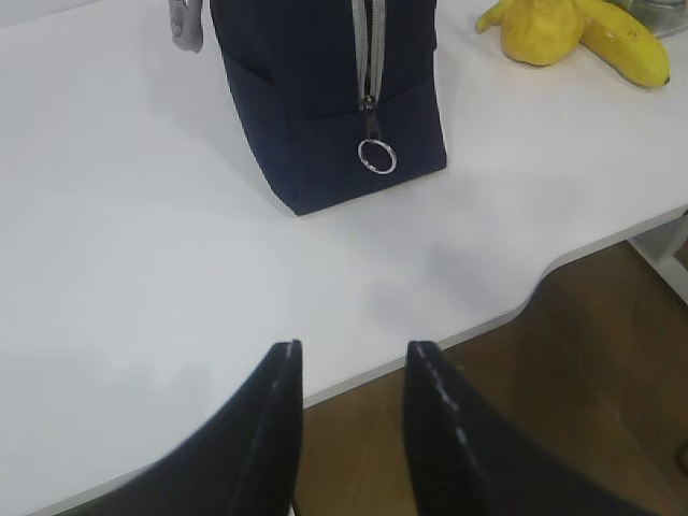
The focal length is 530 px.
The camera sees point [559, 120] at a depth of 47.1cm.
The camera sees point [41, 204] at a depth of 46.8cm.
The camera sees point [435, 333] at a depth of 36.2cm.
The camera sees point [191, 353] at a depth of 37.0cm.
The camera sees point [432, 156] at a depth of 42.0cm.
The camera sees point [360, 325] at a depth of 37.1cm.
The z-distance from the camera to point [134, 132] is 51.6cm.
